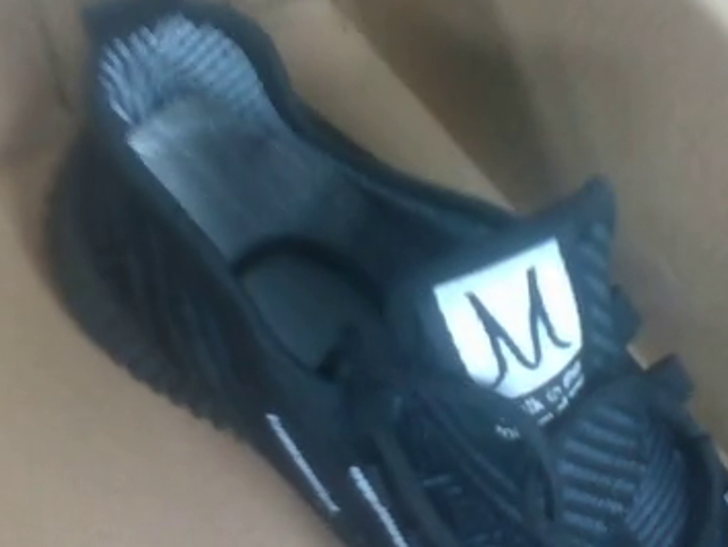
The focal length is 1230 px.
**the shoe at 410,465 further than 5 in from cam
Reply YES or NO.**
YES

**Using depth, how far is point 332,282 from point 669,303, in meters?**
I get 0.107 m.

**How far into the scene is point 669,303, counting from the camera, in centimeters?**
About 32.3 cm from the camera.

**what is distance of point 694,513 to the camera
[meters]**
The depth is 0.272 m.

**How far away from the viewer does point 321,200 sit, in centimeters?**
It's about 26.3 cm away.

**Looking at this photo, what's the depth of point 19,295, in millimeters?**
Depth: 336 mm.

